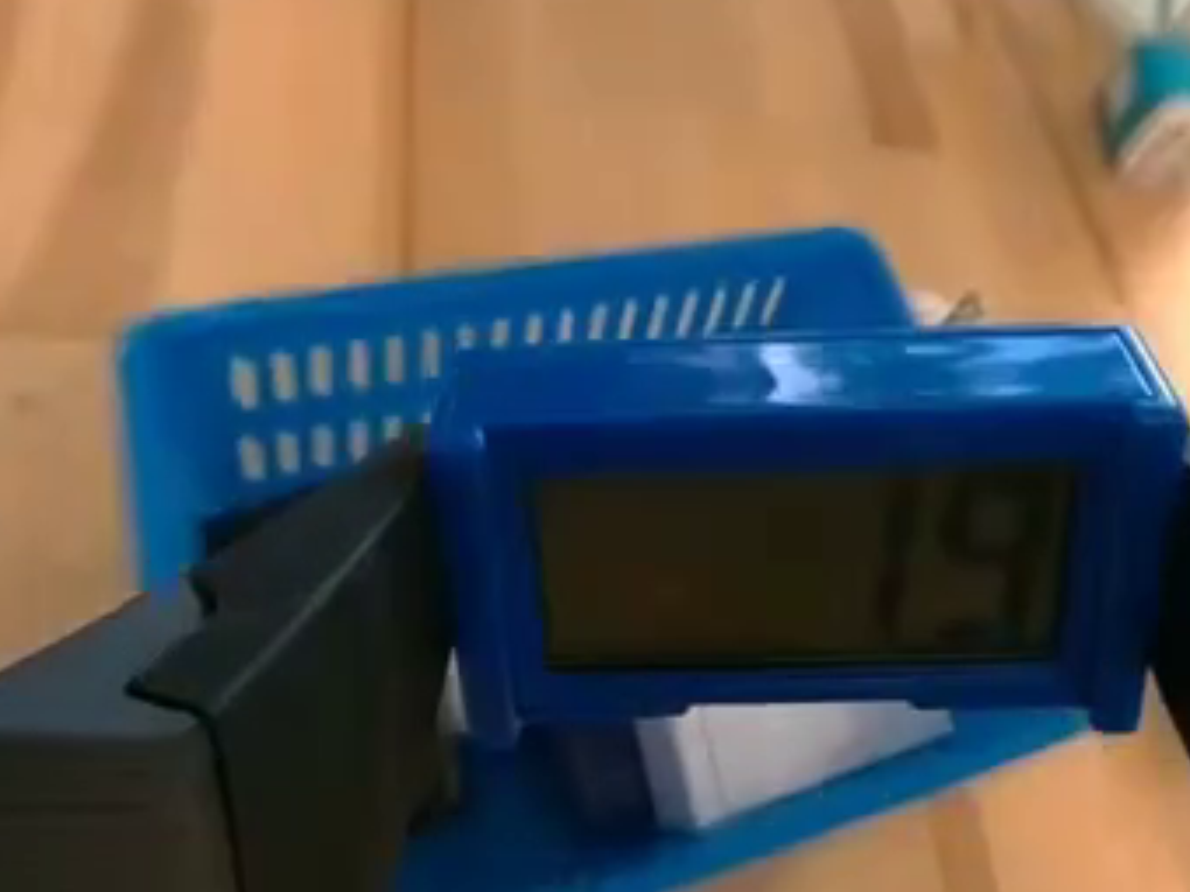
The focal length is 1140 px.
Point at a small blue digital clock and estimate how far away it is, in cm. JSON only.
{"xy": [768, 519], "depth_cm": 9.4}
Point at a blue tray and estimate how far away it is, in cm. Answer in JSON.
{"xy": [271, 383], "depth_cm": 21.1}
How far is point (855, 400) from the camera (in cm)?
9.1
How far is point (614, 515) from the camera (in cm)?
9.3
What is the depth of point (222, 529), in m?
0.201
